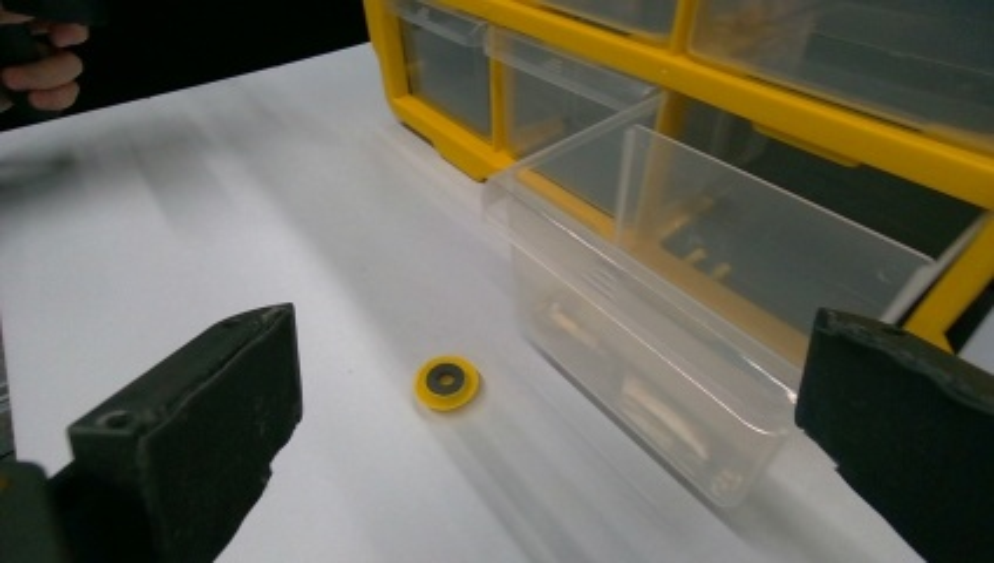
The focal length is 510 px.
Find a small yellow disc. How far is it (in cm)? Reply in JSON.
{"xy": [446, 383], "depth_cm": 23.5}
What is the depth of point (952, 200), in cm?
16.0
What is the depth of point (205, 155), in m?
0.401
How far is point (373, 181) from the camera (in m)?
0.365
